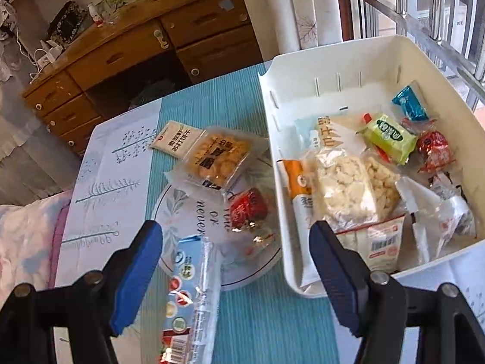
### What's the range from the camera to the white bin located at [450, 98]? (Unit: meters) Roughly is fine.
In this image, the depth of the white bin located at [450, 98] is roughly 0.24 m.

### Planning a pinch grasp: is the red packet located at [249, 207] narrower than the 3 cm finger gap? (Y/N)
N

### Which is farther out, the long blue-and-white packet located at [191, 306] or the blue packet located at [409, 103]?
Of the long blue-and-white packet located at [191, 306] and the blue packet located at [409, 103], the more distant from the viewpoint is the blue packet.

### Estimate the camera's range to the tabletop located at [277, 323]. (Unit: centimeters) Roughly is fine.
The depth of the tabletop located at [277, 323] is 24 cm.

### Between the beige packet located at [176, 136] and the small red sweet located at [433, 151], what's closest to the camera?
Between the beige packet located at [176, 136] and the small red sweet located at [433, 151], the lens is nearest to the small red sweet.

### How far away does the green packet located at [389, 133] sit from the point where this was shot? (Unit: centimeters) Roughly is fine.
Relative to the camera, the green packet located at [389, 133] sits at a depth of 27 cm.

